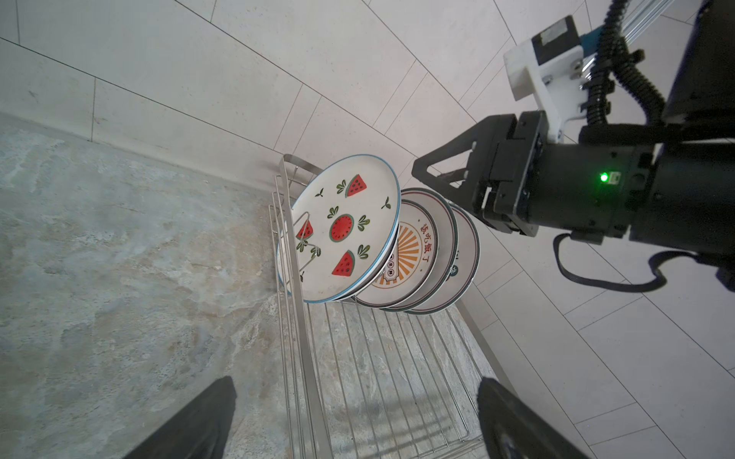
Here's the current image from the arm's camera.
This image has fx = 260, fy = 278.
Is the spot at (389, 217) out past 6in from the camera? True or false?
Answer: True.
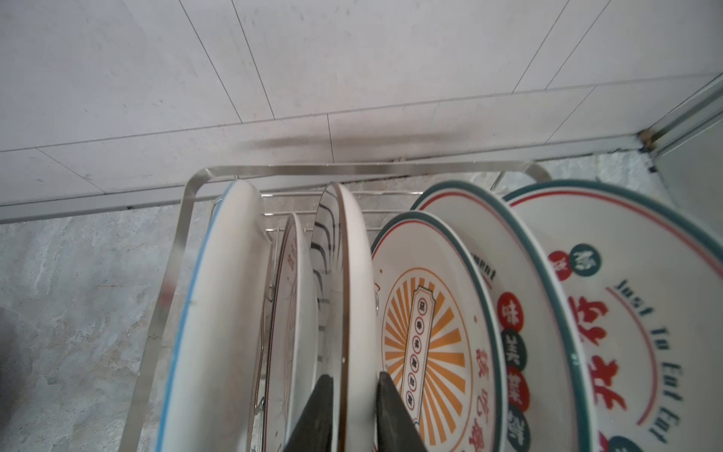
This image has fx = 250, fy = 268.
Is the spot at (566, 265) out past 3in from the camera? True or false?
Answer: True.
